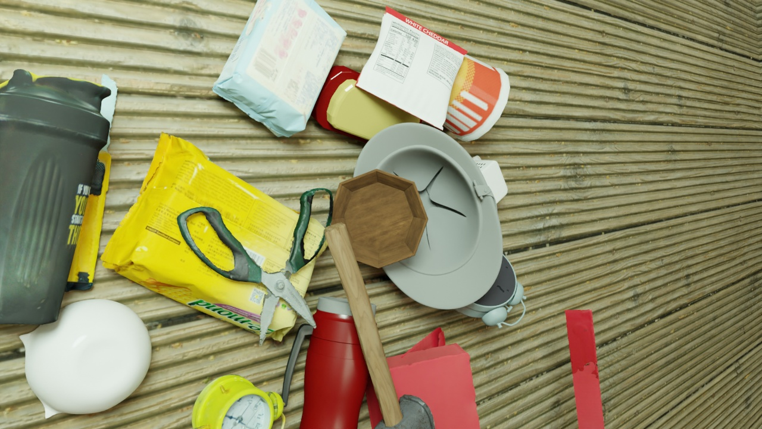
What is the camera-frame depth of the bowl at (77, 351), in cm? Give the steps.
Edges: (24, 358), (151, 358)
Real size parallel to the image plane ≈ 12.5 cm
Size in pixels = 151 - 24 = 127 px
Focal length ≈ 550 px
Distance = focal length × real size / size in pixels = 550 × 12.5 / 127 = 54.1 cm
